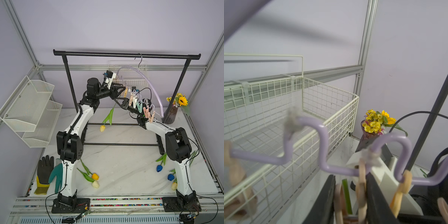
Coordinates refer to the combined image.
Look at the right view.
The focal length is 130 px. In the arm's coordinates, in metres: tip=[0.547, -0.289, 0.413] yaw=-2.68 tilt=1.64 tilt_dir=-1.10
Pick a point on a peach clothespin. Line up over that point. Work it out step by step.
Peach clothespin: pixel (361, 185)
Going straight down, the gripper lands at: (351, 181)
Gap right in the picture ≈ 0.006 m
Gap up in the picture ≈ -0.008 m
Picture right, in the arm's axes = (cos(yaw), sin(yaw)) = (cos(-2.68), sin(-2.68)) = (-0.895, -0.445)
Picture up, in the arm's axes = (-sin(yaw), cos(yaw)) = (0.445, -0.895)
Move = gap right × picture right + gap up × picture up = 0.006 × (-0.895, -0.445) + (-0.008) × (0.445, -0.895) = (-0.009, 0.004) m
Target = tip + move = (0.547, -0.289) + (-0.009, 0.004) = (0.538, -0.285) m
Distance to move = √((-0.009)² + 0.004²) = 0.010 m
Lined up to begin with (within 0.02 m)? 0.010 < 0.02, so yes
